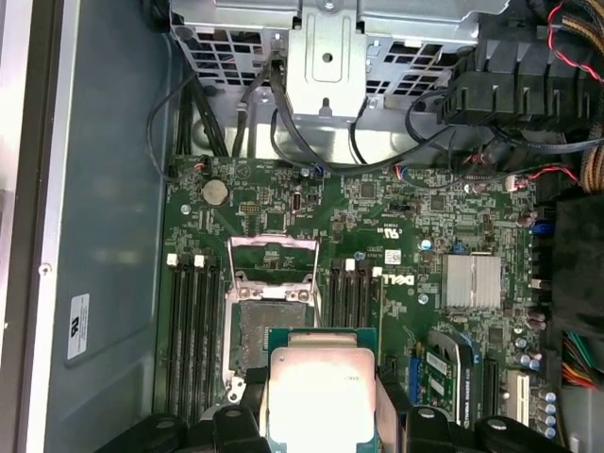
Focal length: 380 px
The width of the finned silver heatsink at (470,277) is 0.05 m.
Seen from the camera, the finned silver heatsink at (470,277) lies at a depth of 0.29 m.
